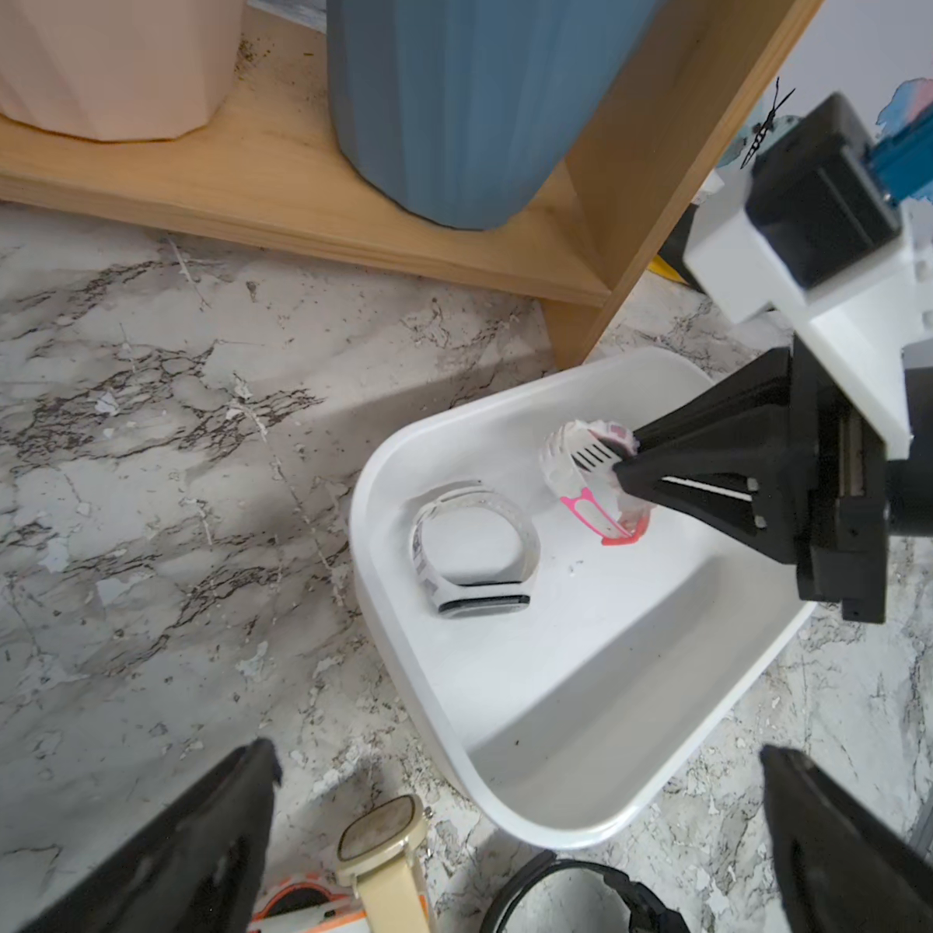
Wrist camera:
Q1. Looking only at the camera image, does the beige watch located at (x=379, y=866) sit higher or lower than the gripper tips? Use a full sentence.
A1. In the camera image, the beige watch located at (x=379, y=866) appears lower than the gripper tips.

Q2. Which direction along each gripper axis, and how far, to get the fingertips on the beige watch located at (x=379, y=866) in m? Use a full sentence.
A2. For the jaws to reach the beige watch located at (x=379, y=866), they need to travel 0.044m left, 0.098m down and 0.037m forward.

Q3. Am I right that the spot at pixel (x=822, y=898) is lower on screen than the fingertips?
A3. Yes.

